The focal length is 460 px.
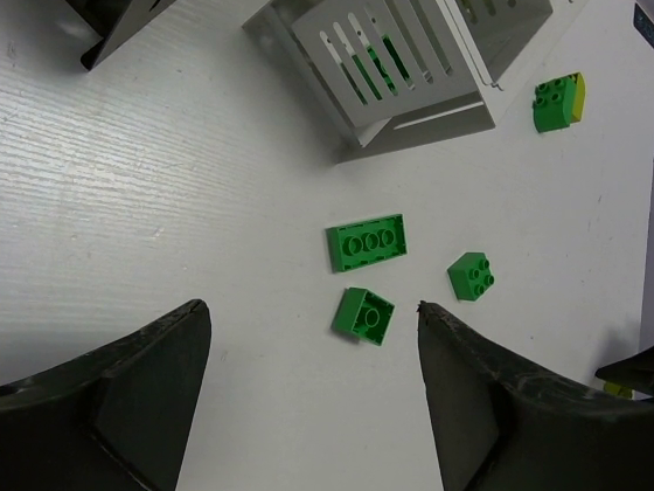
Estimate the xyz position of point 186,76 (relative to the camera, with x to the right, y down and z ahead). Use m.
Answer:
(-0.081, -0.097, 0.265)

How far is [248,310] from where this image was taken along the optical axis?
28.9 cm

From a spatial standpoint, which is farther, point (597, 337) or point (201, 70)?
point (597, 337)

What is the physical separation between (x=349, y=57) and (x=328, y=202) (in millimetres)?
99

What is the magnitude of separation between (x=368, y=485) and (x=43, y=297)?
10.49 inches

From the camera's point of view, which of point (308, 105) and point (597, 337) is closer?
point (308, 105)

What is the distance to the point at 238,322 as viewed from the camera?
0.934 ft

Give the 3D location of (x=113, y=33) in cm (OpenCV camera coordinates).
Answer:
(-9.0, -8.9, 19.5)

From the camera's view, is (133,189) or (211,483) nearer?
(133,189)

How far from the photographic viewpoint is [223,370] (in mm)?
279

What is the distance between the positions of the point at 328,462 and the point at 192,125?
0.247m

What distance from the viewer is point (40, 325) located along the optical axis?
22.2 cm

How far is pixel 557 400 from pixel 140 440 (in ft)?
0.266

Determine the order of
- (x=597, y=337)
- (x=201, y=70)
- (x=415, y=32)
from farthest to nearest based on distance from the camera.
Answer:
1. (x=597, y=337)
2. (x=201, y=70)
3. (x=415, y=32)

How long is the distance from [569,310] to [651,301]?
0.266 meters

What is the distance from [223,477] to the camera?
0.279 meters

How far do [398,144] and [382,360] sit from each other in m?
0.169

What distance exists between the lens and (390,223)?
0.350 m

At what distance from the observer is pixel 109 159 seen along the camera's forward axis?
0.241 metres

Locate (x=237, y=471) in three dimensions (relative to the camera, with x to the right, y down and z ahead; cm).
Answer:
(-5.6, 14.3, 28.4)

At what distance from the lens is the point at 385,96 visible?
0.268 m

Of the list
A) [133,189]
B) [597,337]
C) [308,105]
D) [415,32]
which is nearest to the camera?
[415,32]

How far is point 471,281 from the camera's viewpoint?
392 millimetres
